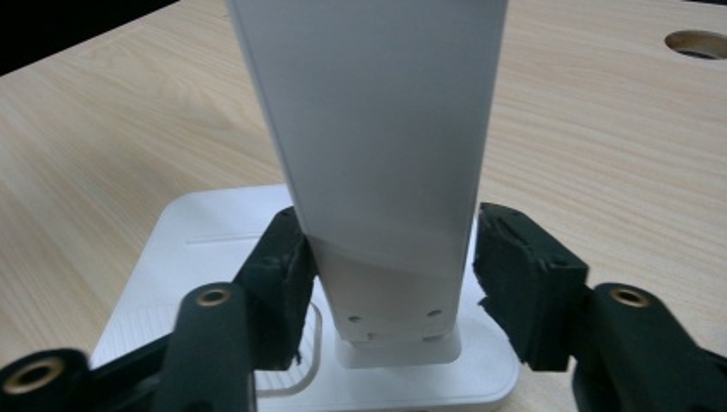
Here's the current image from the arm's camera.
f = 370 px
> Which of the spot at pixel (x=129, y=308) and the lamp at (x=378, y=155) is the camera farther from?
the spot at pixel (x=129, y=308)
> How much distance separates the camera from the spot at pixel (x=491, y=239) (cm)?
8.1 centimetres
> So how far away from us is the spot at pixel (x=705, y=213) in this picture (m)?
0.188 metres
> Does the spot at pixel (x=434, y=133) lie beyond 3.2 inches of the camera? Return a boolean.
false
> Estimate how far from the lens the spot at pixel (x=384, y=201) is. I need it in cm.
7.5 centimetres
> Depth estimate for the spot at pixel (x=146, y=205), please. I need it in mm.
236 millimetres
